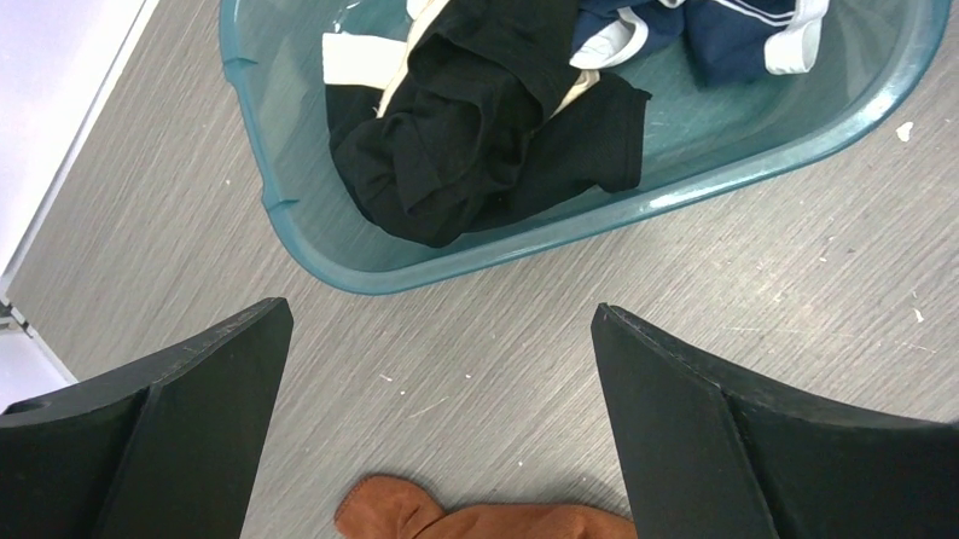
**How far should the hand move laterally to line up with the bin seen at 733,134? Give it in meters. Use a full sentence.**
The lateral offset of the bin seen at 733,134 from the gripper fingertips is 0.179 meters right.

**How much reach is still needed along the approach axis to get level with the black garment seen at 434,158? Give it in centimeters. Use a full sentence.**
Depth-wise, along the approach, the black garment seen at 434,158 lies in front of the fingers by 13.0 centimeters.

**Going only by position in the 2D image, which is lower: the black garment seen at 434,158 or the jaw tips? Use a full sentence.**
In the 2D image, the jaw tips appear lower than the black garment seen at 434,158.

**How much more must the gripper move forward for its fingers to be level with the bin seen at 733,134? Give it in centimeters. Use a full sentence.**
Counting only the direction the gripper points, the bin seen at 733,134 is ahead of the jaw tips by 17.8 centimeters.

